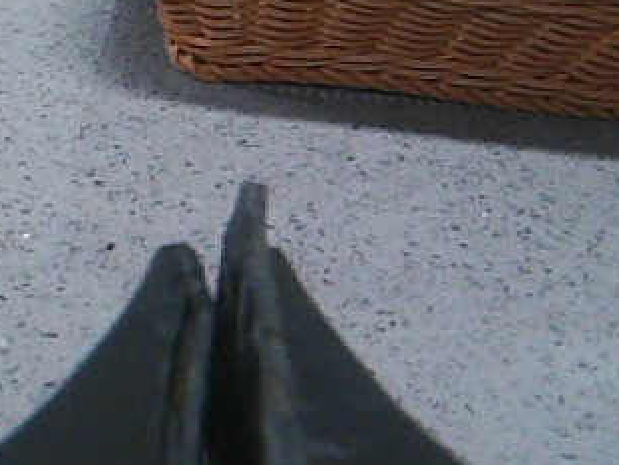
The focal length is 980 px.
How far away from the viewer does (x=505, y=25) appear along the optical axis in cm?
30.5

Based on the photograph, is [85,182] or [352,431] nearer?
[352,431]

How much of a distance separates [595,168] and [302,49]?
0.101m

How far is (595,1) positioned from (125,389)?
242 mm

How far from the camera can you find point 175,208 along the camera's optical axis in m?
0.269

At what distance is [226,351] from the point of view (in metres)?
0.108

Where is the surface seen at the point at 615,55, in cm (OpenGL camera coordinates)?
(9.6, 5.6, -31.5)

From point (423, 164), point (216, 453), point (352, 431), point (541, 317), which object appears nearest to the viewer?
point (352, 431)

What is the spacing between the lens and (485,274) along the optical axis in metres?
0.270

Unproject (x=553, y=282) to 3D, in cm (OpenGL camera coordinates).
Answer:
(6.4, -1.3, -27.2)

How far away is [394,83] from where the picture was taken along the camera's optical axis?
1.091 feet

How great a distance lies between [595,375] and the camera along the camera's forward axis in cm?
24.6

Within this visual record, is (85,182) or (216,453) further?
(85,182)

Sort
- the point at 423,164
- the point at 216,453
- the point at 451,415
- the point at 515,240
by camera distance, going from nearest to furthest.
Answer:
1. the point at 216,453
2. the point at 451,415
3. the point at 515,240
4. the point at 423,164

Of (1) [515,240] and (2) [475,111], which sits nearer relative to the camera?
(1) [515,240]

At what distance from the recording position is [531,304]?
26.4 cm

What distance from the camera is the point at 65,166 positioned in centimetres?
27.5

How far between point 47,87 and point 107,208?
67 millimetres

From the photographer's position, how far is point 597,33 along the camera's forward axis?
1.005 ft

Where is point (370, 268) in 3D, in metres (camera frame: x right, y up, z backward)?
(0.016, -0.009, -0.263)

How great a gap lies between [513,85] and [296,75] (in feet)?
0.238

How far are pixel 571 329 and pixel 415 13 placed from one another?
10.5 centimetres
